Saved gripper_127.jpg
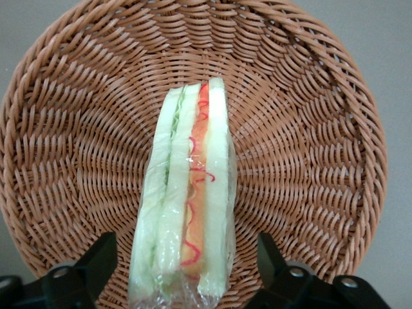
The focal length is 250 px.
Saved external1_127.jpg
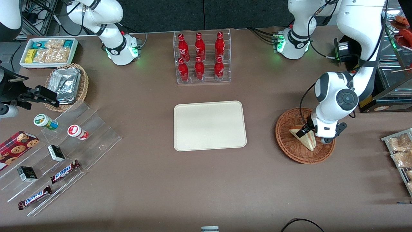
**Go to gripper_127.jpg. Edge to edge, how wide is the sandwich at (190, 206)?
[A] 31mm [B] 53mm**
B

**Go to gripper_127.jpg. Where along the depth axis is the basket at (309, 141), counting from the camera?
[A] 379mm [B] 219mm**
B

